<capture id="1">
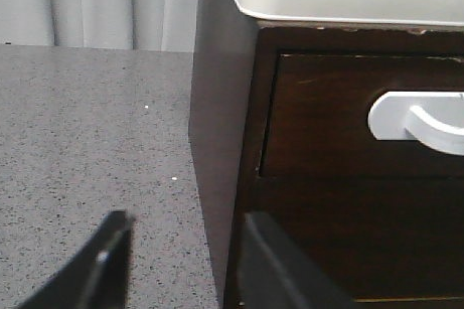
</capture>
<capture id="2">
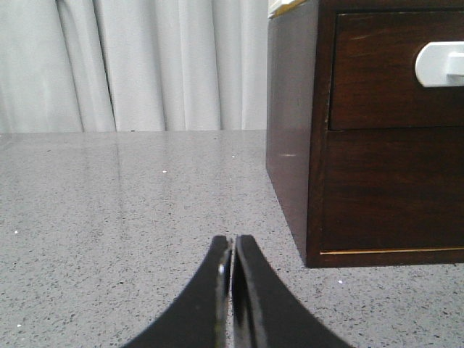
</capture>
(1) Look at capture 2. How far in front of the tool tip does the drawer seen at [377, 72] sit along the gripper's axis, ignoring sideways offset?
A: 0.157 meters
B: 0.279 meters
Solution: A
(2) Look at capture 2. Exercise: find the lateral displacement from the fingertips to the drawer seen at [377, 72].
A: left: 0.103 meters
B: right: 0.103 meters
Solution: B
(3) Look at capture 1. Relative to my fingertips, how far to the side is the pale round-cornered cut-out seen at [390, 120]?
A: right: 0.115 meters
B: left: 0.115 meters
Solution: A
